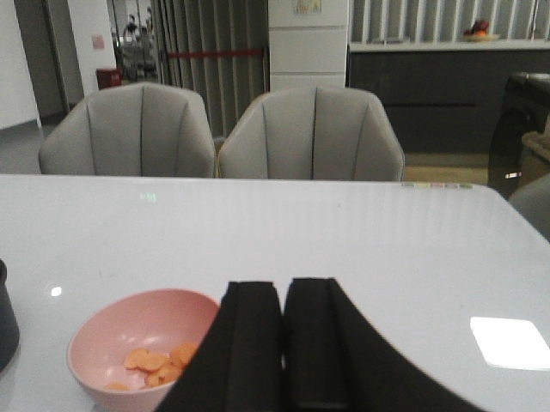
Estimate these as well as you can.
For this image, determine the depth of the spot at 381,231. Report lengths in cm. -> 67cm
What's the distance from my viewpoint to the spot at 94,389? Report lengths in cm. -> 31cm
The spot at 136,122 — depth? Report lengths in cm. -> 125cm
